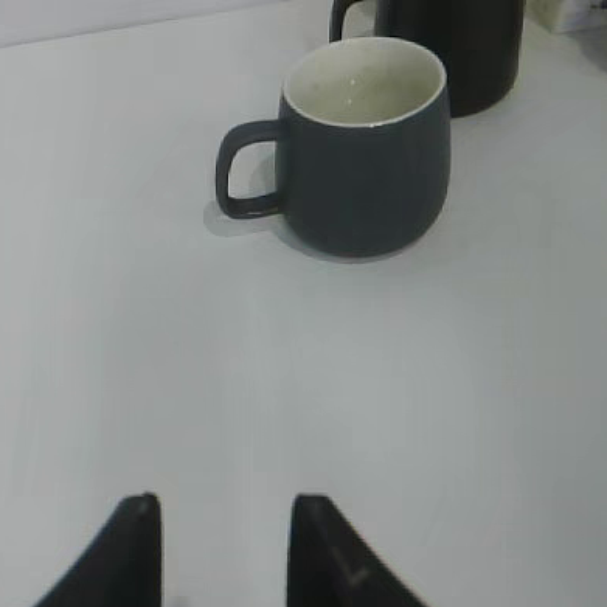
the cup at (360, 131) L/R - Right.
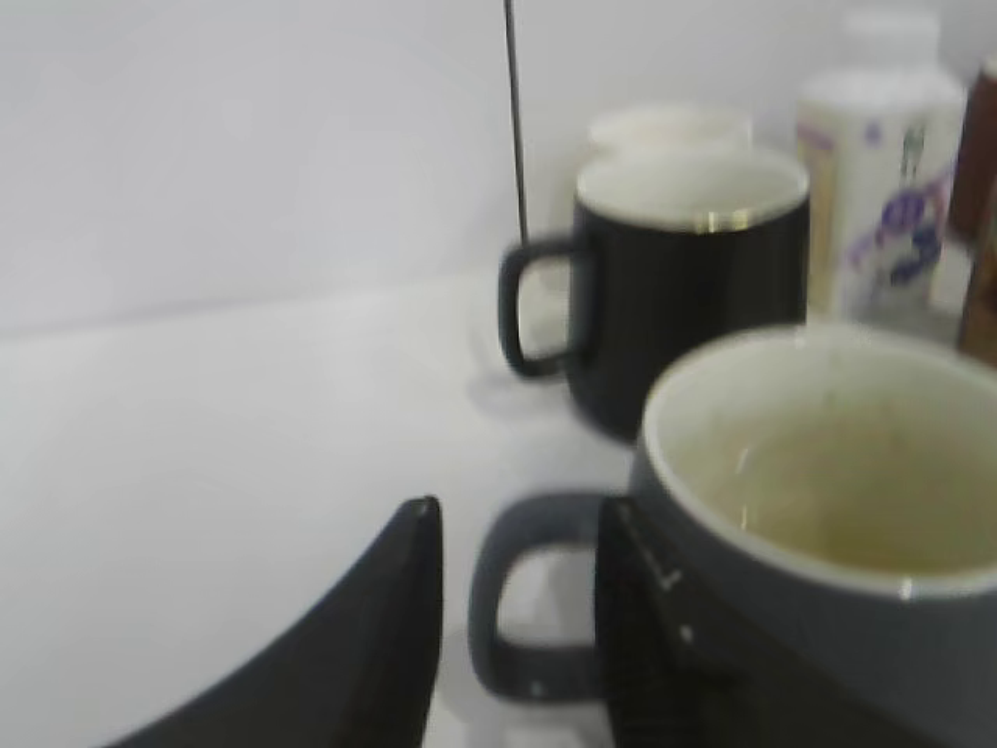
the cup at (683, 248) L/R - Right.
